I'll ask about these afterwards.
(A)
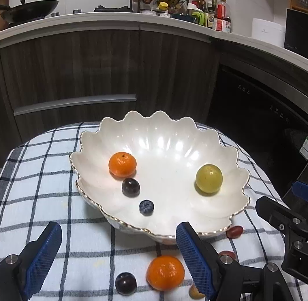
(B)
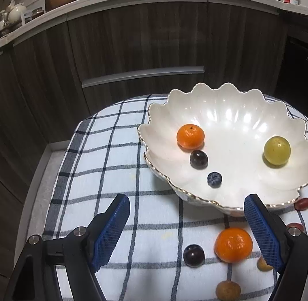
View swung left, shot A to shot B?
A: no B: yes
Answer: B: yes
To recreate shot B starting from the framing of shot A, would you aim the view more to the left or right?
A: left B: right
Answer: A: left
